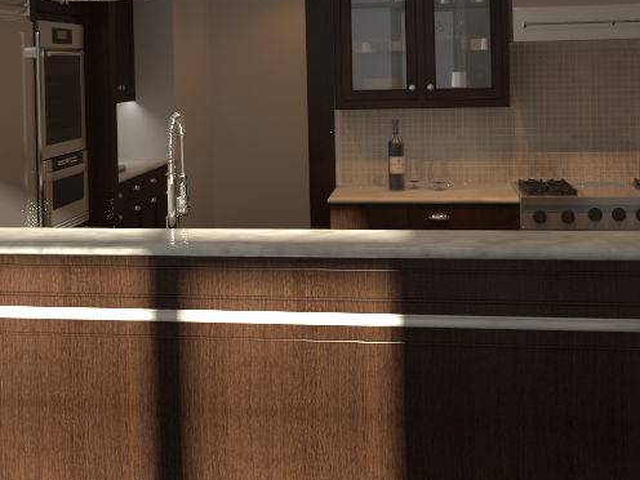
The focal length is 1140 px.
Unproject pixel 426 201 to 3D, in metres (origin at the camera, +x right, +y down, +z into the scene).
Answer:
(0.53, -0.20, 5.81)

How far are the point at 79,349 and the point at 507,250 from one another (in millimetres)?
1223

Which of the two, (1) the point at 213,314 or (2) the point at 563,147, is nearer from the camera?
(1) the point at 213,314

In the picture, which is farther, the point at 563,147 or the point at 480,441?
the point at 563,147

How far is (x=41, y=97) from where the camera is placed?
5.58 m

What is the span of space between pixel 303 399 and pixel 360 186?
319cm

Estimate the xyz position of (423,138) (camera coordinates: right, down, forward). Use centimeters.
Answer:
(57, -56, 638)

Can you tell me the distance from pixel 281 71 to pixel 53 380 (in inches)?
271

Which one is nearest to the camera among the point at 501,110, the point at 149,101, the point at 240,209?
the point at 501,110

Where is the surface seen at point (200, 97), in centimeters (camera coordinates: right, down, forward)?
(-99, -119, 948)

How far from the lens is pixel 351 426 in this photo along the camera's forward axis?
10.6ft

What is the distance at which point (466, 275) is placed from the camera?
3.15 m

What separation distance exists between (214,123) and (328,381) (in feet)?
23.0

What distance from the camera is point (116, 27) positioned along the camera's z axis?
26.0 feet

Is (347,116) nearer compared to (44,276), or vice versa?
(44,276)

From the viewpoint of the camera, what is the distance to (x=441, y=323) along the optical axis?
3145mm

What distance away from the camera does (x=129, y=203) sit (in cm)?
729

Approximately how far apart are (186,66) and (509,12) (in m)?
3.62

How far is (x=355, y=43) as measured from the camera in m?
6.04

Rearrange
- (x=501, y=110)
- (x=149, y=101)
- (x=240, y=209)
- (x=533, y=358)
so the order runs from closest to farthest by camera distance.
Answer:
1. (x=533, y=358)
2. (x=501, y=110)
3. (x=149, y=101)
4. (x=240, y=209)

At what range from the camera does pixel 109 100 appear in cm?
651

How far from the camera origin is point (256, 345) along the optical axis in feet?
10.6

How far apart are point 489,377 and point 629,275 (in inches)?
17.7
